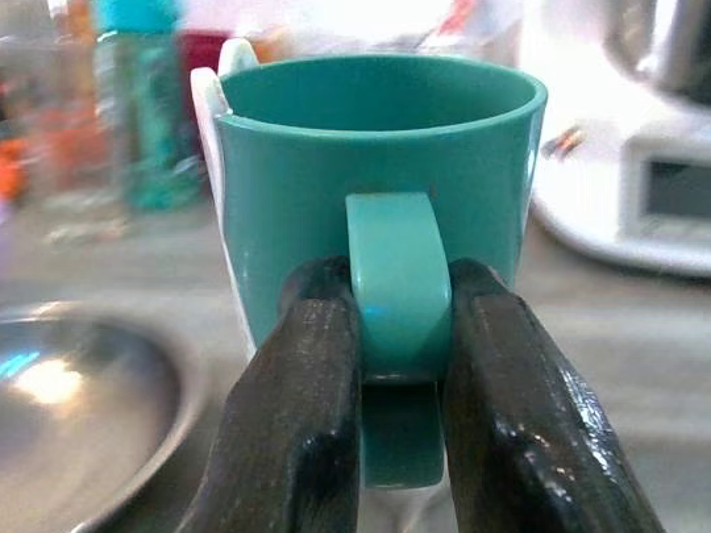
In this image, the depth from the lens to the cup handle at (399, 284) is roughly 0.078 metres.
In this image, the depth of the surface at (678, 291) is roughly 0.371 metres.
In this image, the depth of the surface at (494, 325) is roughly 0.071 metres.
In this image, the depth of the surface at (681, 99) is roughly 0.416 metres.
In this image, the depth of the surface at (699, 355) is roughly 0.294 metres.
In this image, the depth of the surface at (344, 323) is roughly 0.073 metres.
